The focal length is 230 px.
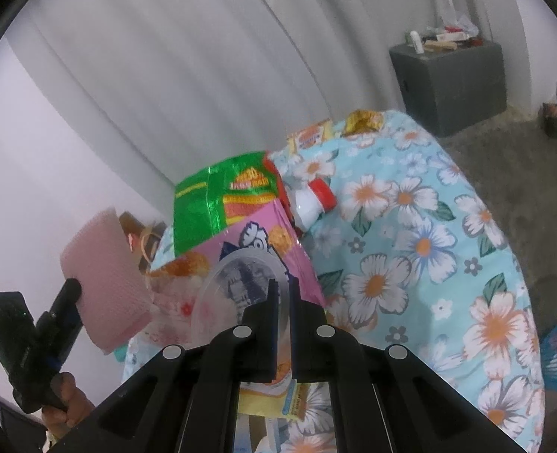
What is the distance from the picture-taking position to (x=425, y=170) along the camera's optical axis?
222 mm

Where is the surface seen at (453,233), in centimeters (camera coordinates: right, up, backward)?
(15.9, -0.6, -16.6)

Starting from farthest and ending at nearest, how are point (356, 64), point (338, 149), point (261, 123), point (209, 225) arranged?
point (261, 123), point (356, 64), point (338, 149), point (209, 225)

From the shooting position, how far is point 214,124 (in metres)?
1.000

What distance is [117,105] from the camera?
858mm

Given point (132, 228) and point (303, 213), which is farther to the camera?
point (132, 228)

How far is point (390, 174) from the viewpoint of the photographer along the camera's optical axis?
244mm

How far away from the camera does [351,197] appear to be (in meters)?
0.255

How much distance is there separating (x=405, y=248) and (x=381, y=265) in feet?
0.093

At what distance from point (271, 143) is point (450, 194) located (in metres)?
0.991

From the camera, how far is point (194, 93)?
2.874ft

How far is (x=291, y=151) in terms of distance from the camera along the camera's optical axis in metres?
0.385

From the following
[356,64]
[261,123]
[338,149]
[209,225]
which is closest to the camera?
[209,225]

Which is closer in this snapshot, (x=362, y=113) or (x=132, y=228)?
(x=362, y=113)

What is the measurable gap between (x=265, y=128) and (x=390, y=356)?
109.2 centimetres

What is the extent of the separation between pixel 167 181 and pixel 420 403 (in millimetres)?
1376

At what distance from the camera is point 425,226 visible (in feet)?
0.611

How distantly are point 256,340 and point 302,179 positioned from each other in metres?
0.270

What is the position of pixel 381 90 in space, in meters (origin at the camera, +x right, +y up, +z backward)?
(0.476, 0.636, -0.866)

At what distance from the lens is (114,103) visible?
0.846 metres

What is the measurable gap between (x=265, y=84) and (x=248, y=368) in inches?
41.18

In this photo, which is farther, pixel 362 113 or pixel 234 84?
pixel 234 84

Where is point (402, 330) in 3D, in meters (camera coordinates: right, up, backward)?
(0.097, -0.081, -0.149)
